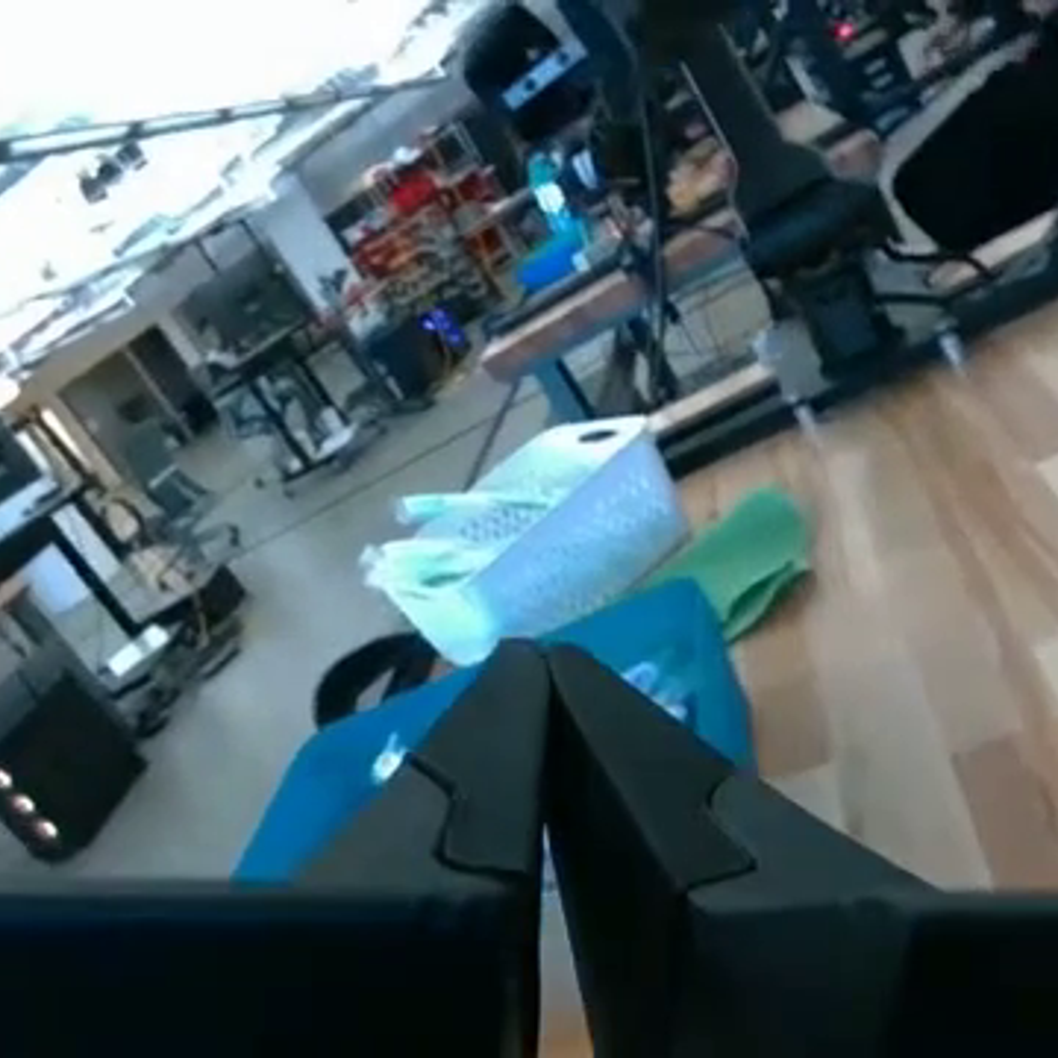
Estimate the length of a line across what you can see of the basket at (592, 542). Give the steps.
Actual size ≈ 19.9 cm
Edge pixels: (424, 634), (657, 454)
Apparent size = √((657 - 424)² + (634 - 454)²) = 294 px
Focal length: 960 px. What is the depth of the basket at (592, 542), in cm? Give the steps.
Distance = focal length · actual size / apparent size = 960 · 19.9 / 294 = 65.0 cm
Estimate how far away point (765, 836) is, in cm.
6.4
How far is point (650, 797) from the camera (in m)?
0.069
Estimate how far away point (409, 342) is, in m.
5.776
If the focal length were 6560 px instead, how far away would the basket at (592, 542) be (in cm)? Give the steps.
Distance = focal length · actual size / apparent size = 6560 · 19.9 / 294 = 444.0 cm
